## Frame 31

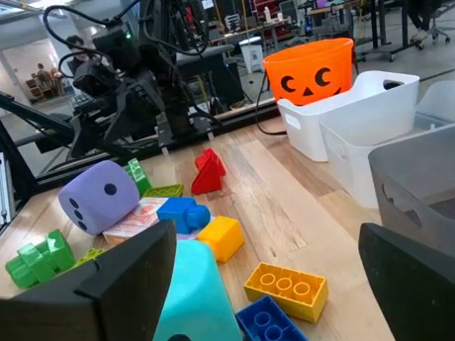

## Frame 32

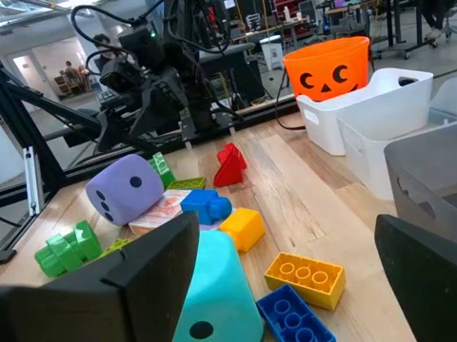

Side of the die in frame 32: left.
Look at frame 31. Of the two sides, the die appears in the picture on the left.
